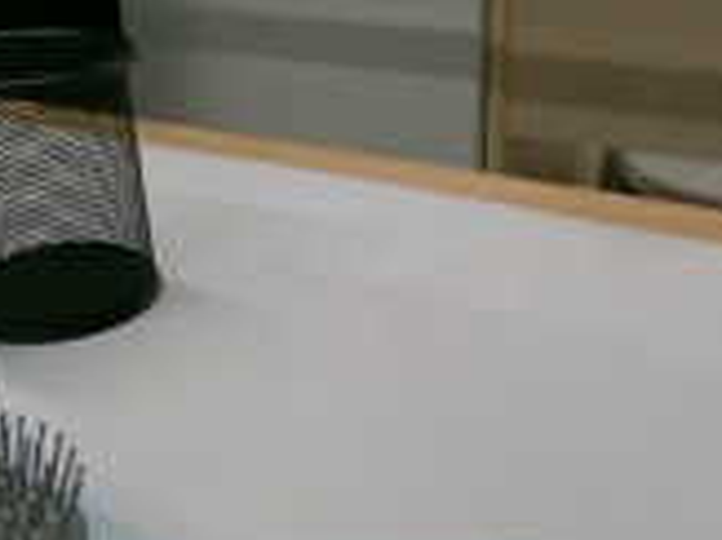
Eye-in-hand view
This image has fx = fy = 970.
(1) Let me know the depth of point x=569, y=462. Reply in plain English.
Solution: Its depth is about 0.28 meters.
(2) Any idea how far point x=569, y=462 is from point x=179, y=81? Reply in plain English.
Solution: 1.71 meters or so.
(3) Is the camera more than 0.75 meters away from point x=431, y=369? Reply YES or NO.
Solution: NO
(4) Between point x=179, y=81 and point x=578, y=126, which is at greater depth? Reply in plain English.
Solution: Point x=179, y=81, I'd say.
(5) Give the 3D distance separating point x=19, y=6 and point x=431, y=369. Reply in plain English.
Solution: The distance is about 1.34 meters.
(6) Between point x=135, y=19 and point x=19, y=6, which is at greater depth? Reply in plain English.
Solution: The farther one is point x=135, y=19.
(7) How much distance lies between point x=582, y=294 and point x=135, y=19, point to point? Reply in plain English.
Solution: 1.66 meters
